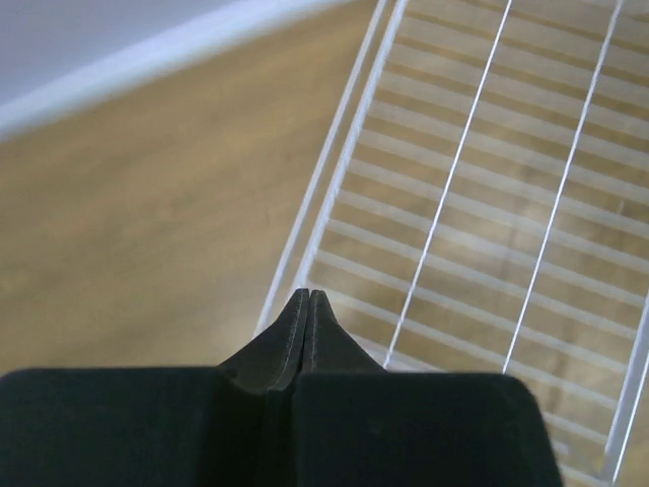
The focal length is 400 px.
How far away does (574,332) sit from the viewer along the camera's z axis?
33.9 centimetres

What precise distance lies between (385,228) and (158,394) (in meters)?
0.34

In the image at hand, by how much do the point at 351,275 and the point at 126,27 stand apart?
1.097 ft

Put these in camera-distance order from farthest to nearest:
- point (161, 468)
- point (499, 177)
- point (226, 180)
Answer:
point (226, 180), point (499, 177), point (161, 468)

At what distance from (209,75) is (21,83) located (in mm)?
202

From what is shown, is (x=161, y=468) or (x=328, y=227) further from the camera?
(x=328, y=227)

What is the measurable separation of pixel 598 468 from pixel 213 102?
0.48 metres

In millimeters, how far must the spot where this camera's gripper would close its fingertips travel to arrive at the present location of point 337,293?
215

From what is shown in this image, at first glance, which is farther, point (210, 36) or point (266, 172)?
point (210, 36)

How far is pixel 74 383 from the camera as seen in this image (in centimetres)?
3.3

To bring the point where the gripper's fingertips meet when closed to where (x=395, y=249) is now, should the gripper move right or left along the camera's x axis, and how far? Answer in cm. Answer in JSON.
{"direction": "right", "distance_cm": 6.9}

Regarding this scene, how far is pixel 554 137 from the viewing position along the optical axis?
1.182 feet

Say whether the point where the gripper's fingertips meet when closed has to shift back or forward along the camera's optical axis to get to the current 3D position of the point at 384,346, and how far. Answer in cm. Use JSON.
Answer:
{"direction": "forward", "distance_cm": 20.4}

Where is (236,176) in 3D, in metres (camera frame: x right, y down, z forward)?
(-0.088, -0.070, 0.385)

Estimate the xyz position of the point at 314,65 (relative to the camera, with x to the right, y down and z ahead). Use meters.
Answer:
(-0.012, -0.181, 0.391)

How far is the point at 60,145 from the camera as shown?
1.340 feet

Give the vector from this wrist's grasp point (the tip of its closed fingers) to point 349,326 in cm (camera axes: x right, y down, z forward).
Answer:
(2.6, 5.1, 20.9)

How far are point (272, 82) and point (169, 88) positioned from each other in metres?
0.11

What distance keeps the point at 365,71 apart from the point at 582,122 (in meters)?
0.21

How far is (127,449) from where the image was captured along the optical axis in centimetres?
3.0

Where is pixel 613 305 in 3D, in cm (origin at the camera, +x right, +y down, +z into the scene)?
(24.6, 4.9, 33.8)

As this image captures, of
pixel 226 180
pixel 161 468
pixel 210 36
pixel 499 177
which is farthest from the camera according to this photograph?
pixel 210 36

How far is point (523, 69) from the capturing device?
371 millimetres

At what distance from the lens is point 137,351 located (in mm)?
374

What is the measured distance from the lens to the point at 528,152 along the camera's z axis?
0.36 metres

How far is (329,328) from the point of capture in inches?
4.09

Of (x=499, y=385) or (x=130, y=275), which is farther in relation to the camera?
(x=130, y=275)
